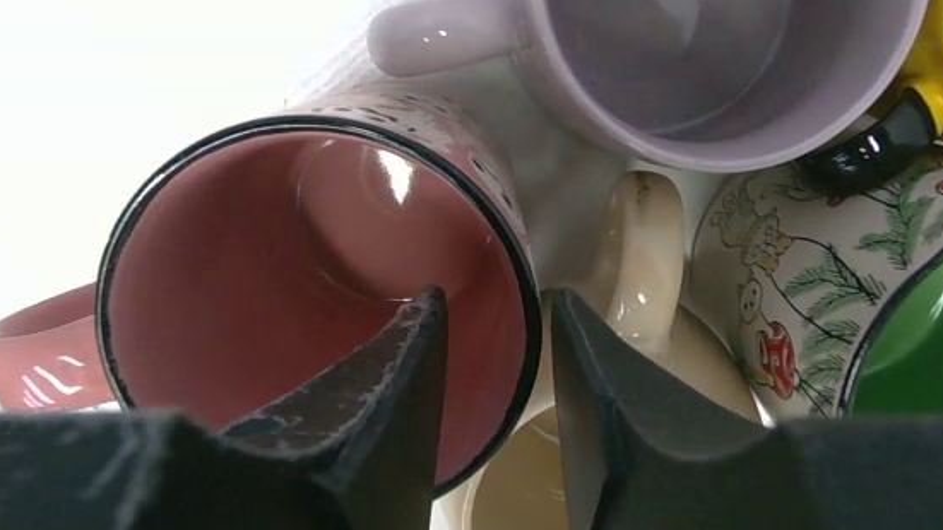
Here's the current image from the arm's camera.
If the robot picked up the beige mug at pixel (505, 515), it would carry it to the pink mug at pixel (269, 250) by moving it to the left in the frame.
In image terms, the vertical direction the beige mug at pixel (505, 515) must move to reach the pink mug at pixel (269, 250) is up.
the depth move for the pink mug at pixel (269, 250) to reach the green mug at pixel (889, 300), relative to the camera, is closer
Since the green mug at pixel (889, 300) won't move, the pink mug at pixel (269, 250) must go to the right in the image to meet it.
Vertical direction of the green mug at pixel (889, 300) from the beige mug at pixel (505, 515) in the frame: up
